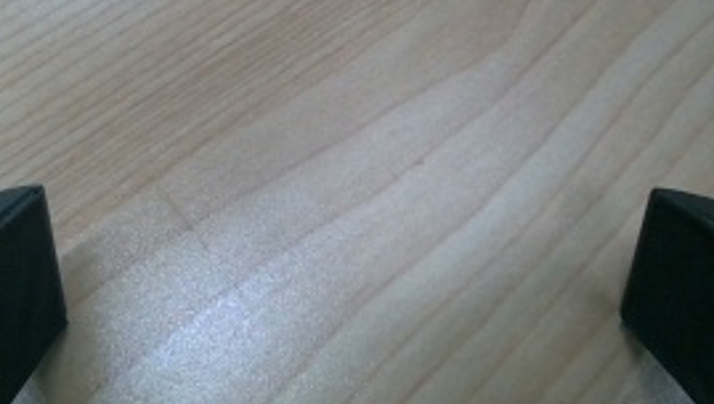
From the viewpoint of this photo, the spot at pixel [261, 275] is 9.7 cm away.
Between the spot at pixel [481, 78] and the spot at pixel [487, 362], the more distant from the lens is the spot at pixel [481, 78].
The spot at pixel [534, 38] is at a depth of 12.4 cm.
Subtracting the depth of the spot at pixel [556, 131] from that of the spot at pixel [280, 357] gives -2.3 cm.
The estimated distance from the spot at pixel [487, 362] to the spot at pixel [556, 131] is 4.8 cm.
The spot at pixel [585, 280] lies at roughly 10.3 cm from the camera.
